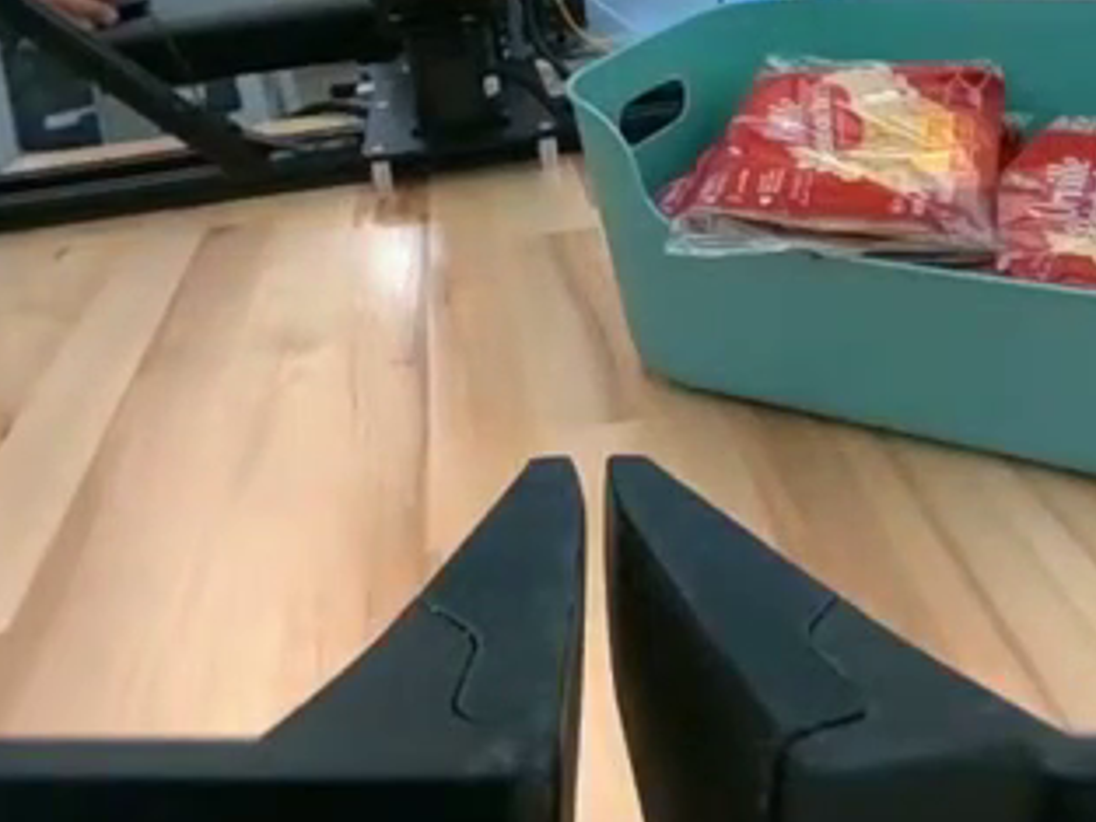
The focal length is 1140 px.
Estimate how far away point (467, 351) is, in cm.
50.6
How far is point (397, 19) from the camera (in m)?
0.718
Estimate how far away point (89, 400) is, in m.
0.513
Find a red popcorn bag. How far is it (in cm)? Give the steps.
Position in the image: (845, 169)
Endpoints: (702, 160), (996, 160)
Size in the image = 996 − 702 = 294 px
Real size ≈ 11.1 cm
Depth = focal length × real size / size in the image = 1140 × 11.1 / 294 = 43.0 cm
